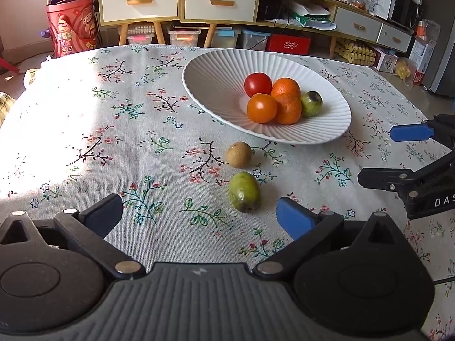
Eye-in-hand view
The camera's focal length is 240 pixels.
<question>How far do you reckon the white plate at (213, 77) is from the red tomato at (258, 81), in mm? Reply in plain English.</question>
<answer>The segment joining the white plate at (213, 77) and the red tomato at (258, 81) has a length of 58 millimetres.</answer>
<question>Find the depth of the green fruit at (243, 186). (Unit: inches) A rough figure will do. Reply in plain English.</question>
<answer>The z-distance from the camera to the green fruit at (243, 186) is 7 inches.</answer>
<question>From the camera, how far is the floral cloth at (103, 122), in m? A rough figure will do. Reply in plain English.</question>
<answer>The estimated depth of the floral cloth at (103, 122) from the camera is 0.26 metres.</answer>
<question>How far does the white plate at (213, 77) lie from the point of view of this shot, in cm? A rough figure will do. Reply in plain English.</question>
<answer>In camera coordinates, the white plate at (213, 77) has a depth of 30 centimetres.</answer>
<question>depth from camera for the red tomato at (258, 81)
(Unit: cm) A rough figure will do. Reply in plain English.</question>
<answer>The estimated depth of the red tomato at (258, 81) from the camera is 29 centimetres.</answer>
